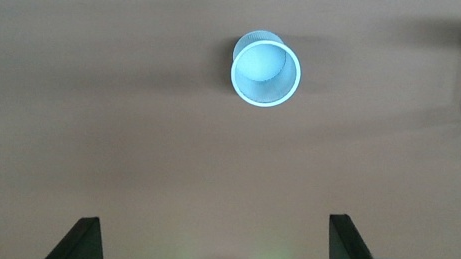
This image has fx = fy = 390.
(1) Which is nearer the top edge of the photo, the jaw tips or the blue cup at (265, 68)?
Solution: the blue cup at (265, 68)
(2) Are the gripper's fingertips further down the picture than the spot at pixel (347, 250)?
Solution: no
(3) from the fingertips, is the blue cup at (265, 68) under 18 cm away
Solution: no
